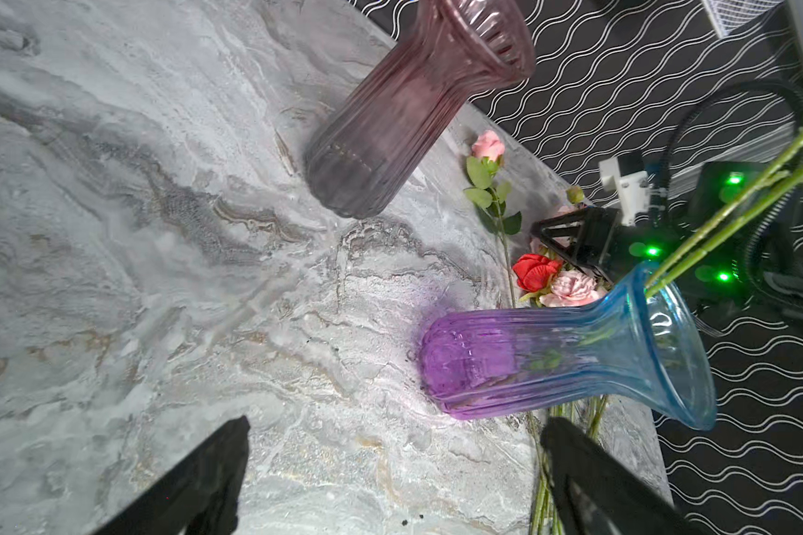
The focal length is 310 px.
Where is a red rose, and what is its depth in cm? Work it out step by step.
Location: (534, 268)
Opposite edges: (521, 256), (547, 280)
Apparent size = sqrt((547 - 521)^2 + (280 - 256)^2) = 35 px
Actual size ≈ 5.2 cm
Distance = focal length * actual size / apparent size = 310 * 5.2 / 35 = 46.1 cm
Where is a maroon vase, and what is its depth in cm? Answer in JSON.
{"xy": [466, 49], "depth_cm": 18.1}
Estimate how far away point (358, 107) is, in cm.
25.6
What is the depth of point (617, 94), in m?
0.60
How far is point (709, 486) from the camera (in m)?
0.59
